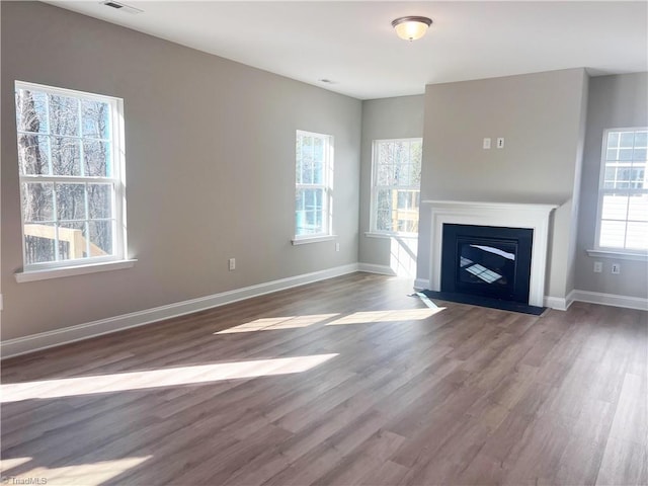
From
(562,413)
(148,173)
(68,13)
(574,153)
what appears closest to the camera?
(562,413)

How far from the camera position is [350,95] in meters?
6.65

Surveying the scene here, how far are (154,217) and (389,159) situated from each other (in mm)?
3816

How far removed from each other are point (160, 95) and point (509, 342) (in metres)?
3.77

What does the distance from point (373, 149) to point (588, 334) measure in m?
3.93

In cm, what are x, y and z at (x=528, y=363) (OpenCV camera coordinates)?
(153, 91, 349)

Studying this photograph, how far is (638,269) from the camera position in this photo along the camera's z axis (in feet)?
16.8

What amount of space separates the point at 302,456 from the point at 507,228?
3887mm

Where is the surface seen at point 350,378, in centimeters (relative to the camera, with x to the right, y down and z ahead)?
(18, 91, 315)

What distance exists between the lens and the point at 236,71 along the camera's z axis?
4945 mm

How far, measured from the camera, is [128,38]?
3945 mm

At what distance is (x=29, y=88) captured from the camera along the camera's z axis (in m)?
3.42

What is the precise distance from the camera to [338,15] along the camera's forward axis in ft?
11.4

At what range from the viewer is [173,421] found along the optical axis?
2529mm

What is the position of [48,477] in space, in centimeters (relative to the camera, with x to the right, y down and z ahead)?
(-121, 102, 204)

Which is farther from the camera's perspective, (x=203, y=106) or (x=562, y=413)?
(x=203, y=106)

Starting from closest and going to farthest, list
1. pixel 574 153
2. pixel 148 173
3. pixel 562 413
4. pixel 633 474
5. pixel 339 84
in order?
1. pixel 633 474
2. pixel 562 413
3. pixel 148 173
4. pixel 574 153
5. pixel 339 84

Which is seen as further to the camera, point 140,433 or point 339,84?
point 339,84

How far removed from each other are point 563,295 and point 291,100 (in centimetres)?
385

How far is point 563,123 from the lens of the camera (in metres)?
4.96

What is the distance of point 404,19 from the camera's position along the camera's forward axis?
11.4ft

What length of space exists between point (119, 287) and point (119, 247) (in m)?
0.34

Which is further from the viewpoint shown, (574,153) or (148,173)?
(574,153)
